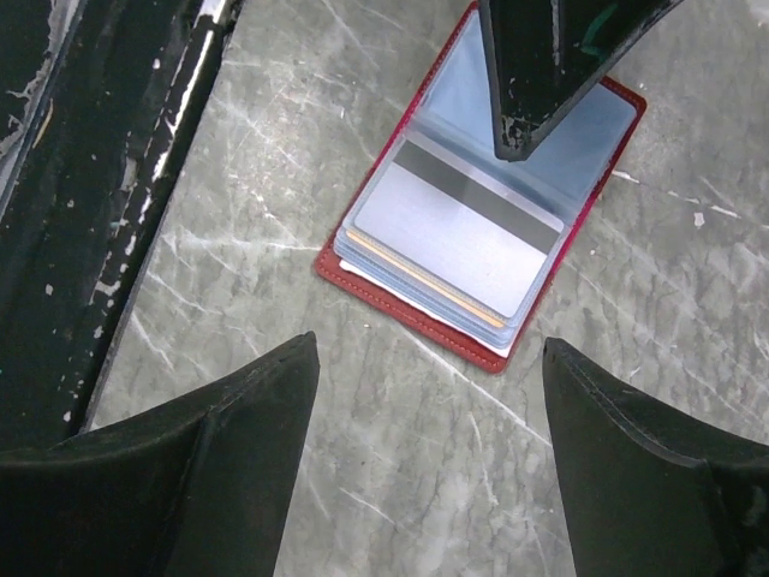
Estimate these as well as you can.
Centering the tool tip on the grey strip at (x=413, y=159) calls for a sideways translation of 1.0 cm left.
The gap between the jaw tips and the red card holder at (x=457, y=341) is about 10.1 cm.
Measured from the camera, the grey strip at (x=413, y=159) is 24.5 cm away.
